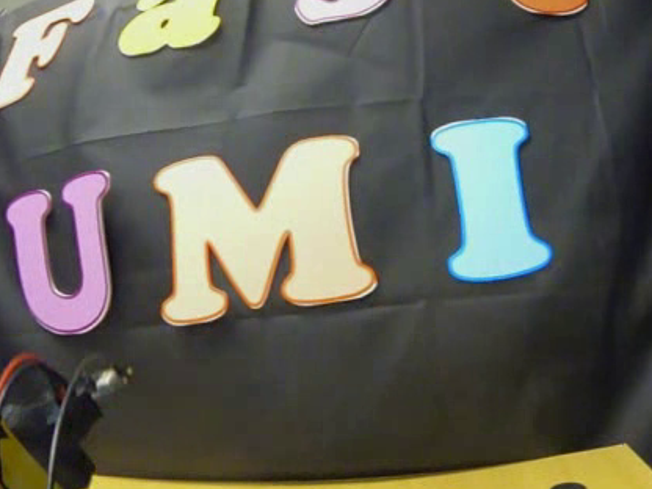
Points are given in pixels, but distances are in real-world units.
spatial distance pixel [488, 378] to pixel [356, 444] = 0.268 metres.
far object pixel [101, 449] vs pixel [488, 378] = Pixel [101, 449].
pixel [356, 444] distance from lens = 0.818 metres.
